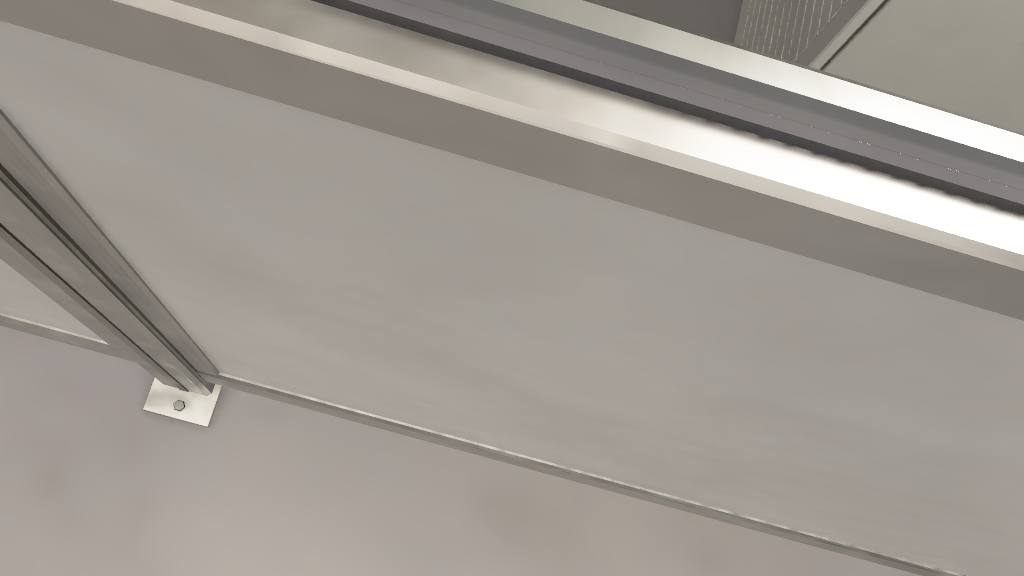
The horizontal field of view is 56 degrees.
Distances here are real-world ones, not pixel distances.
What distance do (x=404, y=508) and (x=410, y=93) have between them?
104.8 cm

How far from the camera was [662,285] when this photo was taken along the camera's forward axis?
0.471 m

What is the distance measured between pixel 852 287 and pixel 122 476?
1103mm

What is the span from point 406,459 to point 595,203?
981 mm

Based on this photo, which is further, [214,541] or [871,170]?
[214,541]

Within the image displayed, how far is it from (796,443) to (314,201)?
0.437 metres

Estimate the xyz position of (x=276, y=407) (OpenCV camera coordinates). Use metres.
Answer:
(-0.322, 0.163, 1.315)

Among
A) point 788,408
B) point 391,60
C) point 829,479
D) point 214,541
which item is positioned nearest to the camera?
point 391,60

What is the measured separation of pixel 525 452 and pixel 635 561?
29.2 cm

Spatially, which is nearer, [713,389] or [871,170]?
[871,170]

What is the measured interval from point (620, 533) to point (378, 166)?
102.3 cm

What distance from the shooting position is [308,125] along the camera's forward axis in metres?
0.394

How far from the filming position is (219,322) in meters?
0.853

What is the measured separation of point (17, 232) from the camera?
64.4 cm

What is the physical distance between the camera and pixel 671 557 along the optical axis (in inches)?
52.71

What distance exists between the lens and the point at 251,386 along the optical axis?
1164mm

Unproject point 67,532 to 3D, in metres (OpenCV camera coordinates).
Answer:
(-0.571, 0.314, 1.237)

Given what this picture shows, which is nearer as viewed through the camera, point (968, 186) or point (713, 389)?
point (968, 186)

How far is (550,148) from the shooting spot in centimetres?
34.2

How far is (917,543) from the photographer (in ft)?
3.510

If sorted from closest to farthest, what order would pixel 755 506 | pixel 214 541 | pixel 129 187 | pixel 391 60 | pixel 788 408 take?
1. pixel 391 60
2. pixel 129 187
3. pixel 788 408
4. pixel 755 506
5. pixel 214 541

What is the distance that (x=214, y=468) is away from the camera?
4.209ft

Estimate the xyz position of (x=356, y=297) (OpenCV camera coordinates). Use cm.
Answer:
(-10.4, 0.6, 64.5)
